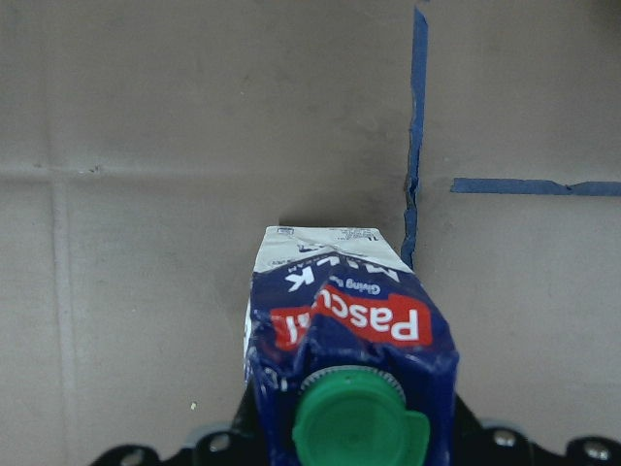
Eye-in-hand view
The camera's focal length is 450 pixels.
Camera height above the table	30 cm.
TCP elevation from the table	16 cm.
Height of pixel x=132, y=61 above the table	0 cm.
